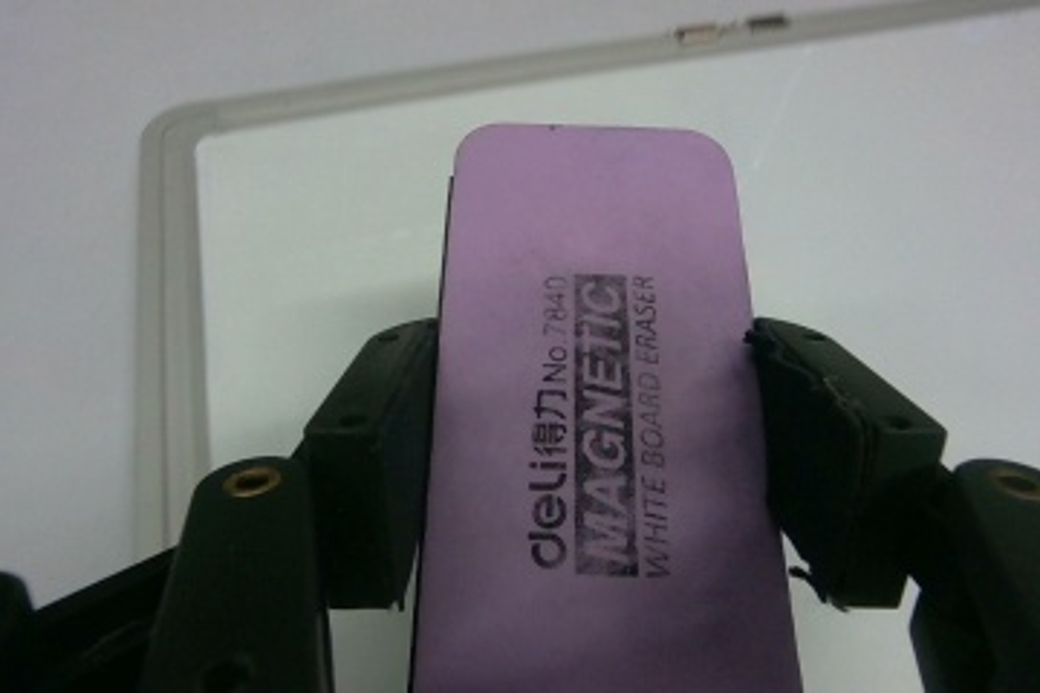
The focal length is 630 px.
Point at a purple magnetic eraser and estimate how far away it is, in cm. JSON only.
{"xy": [605, 570], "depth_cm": 7.7}
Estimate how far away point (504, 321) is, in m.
0.090
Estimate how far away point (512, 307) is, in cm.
9.1
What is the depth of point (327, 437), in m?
0.067
